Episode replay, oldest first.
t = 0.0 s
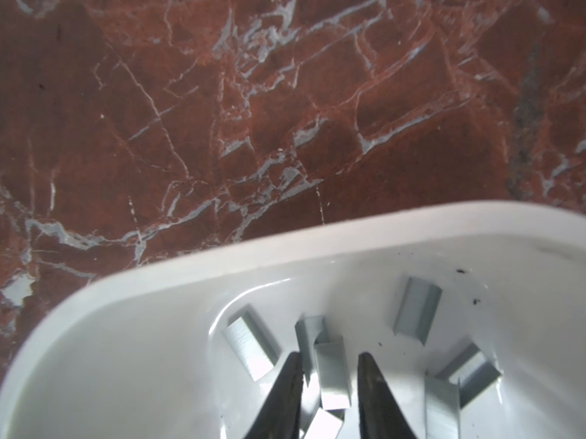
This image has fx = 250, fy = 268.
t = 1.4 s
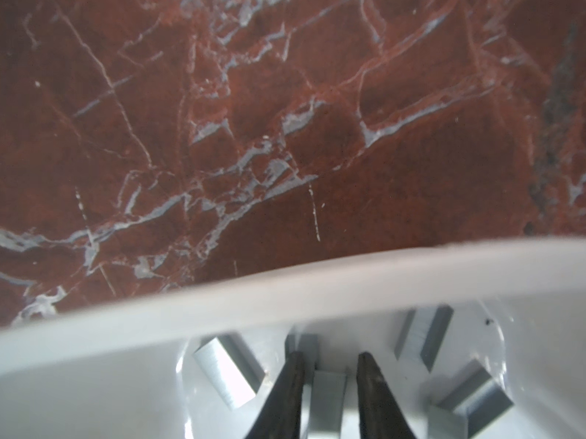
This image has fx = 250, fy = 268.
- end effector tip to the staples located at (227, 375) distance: 0.037 meters
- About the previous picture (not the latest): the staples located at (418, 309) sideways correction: Right by 0.040 meters
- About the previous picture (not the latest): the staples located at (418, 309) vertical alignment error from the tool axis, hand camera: Up by 0.009 meters
